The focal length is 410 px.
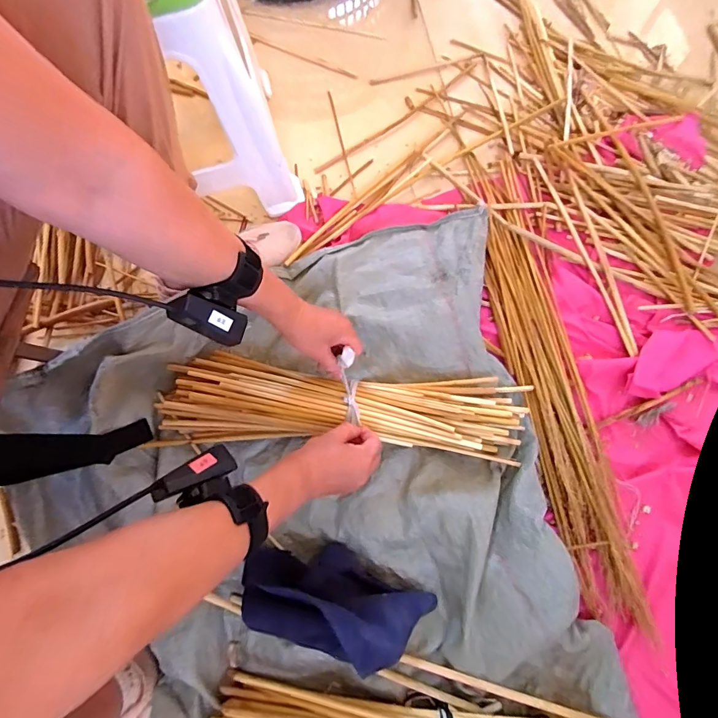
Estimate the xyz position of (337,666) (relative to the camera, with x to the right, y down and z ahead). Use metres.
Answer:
(-0.027, 0.381, 0.506)

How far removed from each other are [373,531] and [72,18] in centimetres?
56.1

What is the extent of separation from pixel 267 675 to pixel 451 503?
1.007ft

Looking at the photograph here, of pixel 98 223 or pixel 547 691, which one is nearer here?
pixel 98 223

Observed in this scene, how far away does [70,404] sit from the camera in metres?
0.563

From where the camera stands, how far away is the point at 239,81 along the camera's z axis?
497mm

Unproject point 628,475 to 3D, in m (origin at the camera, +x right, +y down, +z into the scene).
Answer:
(0.373, 0.161, 0.566)

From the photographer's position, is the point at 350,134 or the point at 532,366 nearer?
the point at 532,366

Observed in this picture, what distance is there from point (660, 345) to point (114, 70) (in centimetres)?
71.5

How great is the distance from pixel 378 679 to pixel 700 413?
0.567 m

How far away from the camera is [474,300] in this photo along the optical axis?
1.976 feet

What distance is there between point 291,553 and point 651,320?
625 millimetres

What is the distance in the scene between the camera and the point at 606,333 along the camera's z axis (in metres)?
0.617

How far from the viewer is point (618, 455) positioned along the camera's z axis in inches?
22.72

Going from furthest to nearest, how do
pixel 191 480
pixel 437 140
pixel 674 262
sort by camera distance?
pixel 437 140
pixel 674 262
pixel 191 480

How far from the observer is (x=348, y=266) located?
62.1cm

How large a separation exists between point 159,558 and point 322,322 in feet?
0.942

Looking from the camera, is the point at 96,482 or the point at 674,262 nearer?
the point at 96,482

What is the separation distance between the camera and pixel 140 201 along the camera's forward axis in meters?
0.285

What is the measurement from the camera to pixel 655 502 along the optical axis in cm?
56.4

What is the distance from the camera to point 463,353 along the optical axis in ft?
1.967

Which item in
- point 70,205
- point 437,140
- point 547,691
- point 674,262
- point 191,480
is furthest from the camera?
point 437,140

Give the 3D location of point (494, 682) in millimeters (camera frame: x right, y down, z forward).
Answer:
(161, 386, 487)
